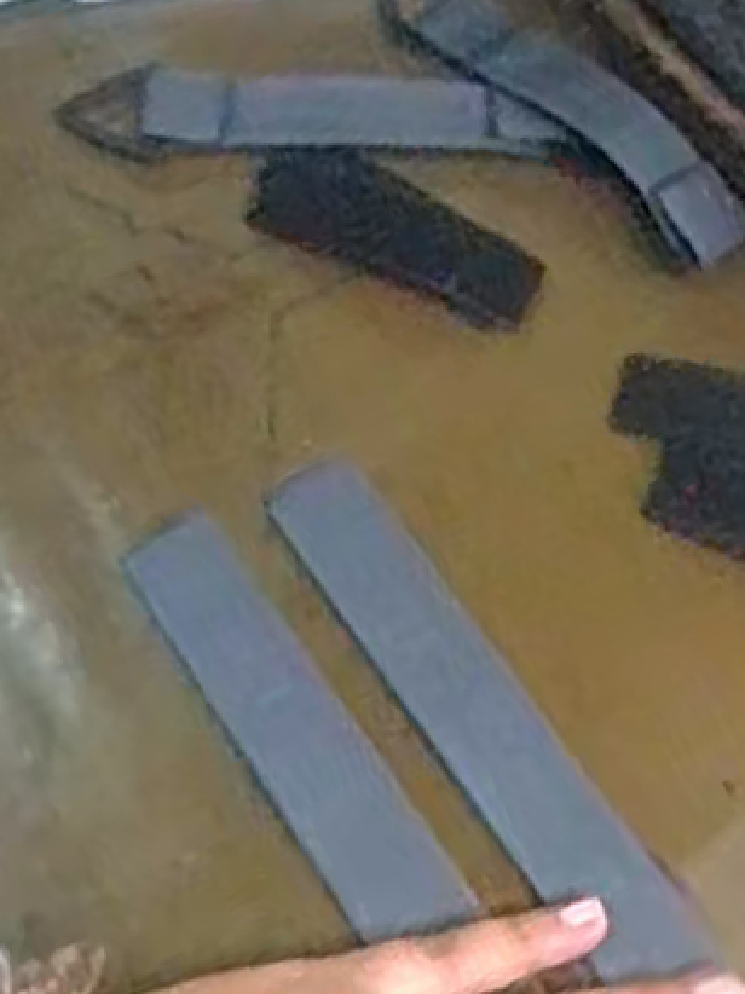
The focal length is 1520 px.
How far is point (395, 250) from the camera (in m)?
0.451
